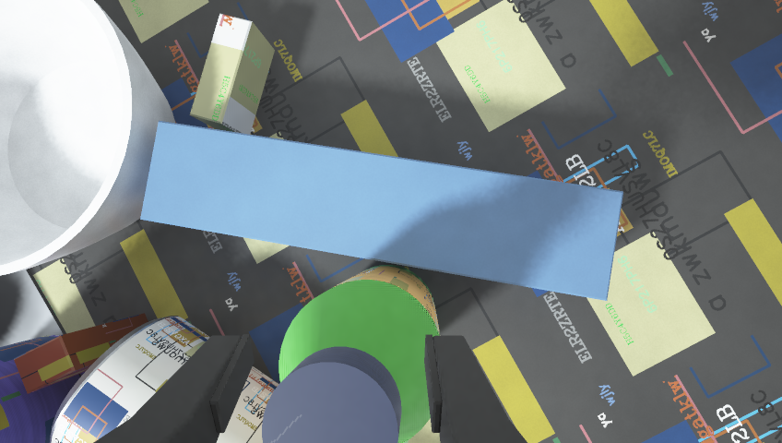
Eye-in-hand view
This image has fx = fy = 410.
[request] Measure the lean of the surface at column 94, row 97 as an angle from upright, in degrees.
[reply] 90 degrees
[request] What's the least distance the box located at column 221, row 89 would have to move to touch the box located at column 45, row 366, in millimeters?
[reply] 117 millimeters
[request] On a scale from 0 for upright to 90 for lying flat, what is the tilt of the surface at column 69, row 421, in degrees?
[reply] 86 degrees
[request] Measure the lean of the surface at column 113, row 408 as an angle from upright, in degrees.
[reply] 72 degrees
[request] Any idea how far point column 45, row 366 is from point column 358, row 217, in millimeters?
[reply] 159 millimeters
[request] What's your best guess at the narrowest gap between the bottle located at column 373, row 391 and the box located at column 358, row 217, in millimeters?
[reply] 5 millimeters
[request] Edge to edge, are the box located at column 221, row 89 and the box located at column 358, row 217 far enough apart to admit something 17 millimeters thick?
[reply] no
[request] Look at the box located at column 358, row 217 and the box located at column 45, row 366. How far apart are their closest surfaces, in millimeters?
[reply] 65 millimeters
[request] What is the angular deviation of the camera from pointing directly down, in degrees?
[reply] 5 degrees
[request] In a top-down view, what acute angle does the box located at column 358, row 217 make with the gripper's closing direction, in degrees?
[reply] 9 degrees
